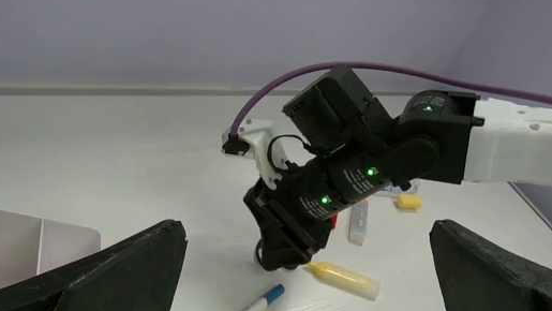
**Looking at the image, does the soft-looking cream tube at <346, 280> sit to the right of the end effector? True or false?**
True.

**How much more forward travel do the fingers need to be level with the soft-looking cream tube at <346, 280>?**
16.0 cm.

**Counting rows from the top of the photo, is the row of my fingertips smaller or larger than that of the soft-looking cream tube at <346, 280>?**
Smaller.

